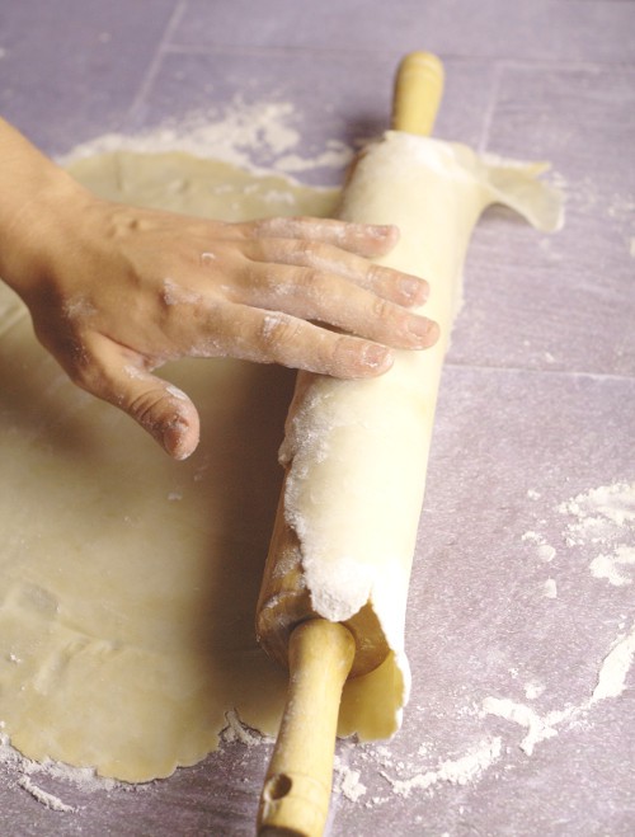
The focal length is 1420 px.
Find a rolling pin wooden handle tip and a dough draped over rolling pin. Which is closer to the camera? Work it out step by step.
Rolling pin wooden handle tip: pixel (417, 93), depth ≈ 76.0 cm
Dough draped over rolling pin: pixel (381, 421), depth ≈ 58.4 cm
Comparison: 58.4 < 76.0
Closer: dough draped over rolling pin
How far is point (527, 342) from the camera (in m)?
0.702
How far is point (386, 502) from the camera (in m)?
0.567
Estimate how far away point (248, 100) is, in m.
0.853
